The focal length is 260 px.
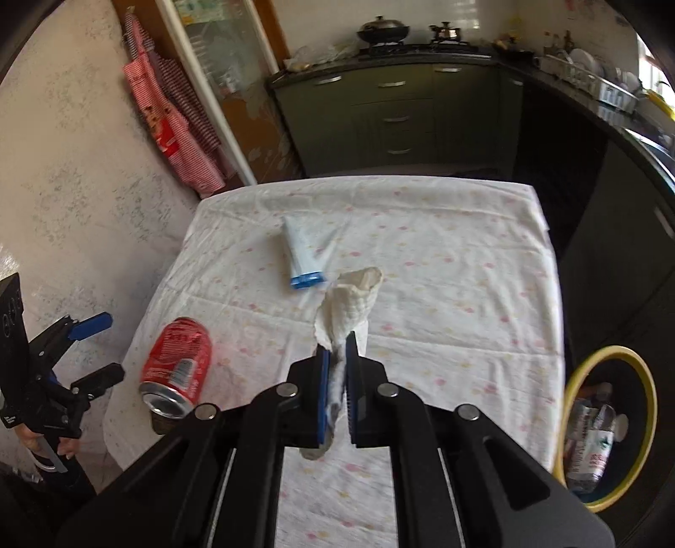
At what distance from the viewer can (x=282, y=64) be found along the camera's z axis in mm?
1232

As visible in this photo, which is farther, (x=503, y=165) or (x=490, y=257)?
(x=503, y=165)

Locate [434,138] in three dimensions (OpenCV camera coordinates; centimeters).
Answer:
(57.9, -80.6, 127.8)

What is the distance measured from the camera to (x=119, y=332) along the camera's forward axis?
0.679 metres

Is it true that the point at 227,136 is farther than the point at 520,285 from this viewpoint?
Yes

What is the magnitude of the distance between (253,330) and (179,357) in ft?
0.319

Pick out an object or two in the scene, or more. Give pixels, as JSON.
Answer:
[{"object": "crumpled white paper towel", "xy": [348, 302]}, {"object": "plastic bottle", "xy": [593, 439]}]

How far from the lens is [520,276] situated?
24.4 centimetres

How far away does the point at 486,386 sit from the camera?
0.634ft

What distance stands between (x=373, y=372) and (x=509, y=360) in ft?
0.649

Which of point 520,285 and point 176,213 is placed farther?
point 176,213

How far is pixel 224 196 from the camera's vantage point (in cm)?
46.4

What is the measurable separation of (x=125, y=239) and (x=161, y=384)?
85.9 cm

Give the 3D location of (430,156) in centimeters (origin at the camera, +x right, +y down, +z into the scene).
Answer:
(58.4, -73.7, 138.8)

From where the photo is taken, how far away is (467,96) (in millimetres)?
1008

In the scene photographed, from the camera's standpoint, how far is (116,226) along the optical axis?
682 millimetres

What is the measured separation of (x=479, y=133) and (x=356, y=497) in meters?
1.664

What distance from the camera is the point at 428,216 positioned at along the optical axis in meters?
0.330
